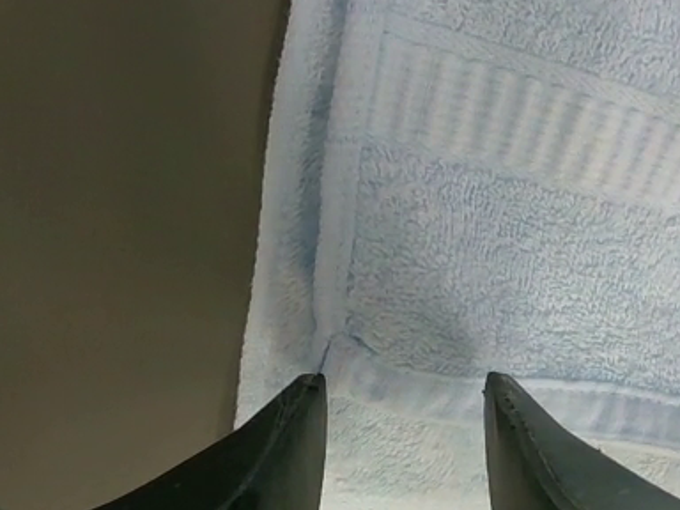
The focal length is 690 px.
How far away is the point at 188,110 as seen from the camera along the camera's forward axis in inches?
5.28

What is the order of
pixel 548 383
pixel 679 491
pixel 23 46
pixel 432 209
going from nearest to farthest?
pixel 23 46 → pixel 432 209 → pixel 548 383 → pixel 679 491

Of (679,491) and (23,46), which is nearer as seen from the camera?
(23,46)

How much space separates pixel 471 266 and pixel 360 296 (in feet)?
0.086

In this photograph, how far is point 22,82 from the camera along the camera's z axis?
127 millimetres

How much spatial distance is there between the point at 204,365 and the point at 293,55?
0.071m

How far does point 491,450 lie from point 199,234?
75 mm

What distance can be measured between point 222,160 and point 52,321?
0.162ft

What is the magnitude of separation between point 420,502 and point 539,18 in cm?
12.6

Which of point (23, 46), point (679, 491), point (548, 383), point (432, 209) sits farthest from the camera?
point (679, 491)

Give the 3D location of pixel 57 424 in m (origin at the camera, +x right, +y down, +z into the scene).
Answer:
(-0.063, 0.038, 0.158)

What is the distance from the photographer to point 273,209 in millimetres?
144

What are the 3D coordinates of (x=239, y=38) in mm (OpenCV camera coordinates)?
(-18, -39, 130)

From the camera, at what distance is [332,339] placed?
0.519ft

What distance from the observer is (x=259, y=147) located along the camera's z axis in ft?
0.456

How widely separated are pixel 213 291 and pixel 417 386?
55 mm

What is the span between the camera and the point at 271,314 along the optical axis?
0.506ft

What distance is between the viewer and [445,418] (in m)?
0.173

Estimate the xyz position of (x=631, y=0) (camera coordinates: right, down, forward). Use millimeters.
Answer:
(58, -50, 135)

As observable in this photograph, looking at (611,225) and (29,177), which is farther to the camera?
(611,225)

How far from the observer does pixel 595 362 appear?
0.174 m

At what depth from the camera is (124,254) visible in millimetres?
144
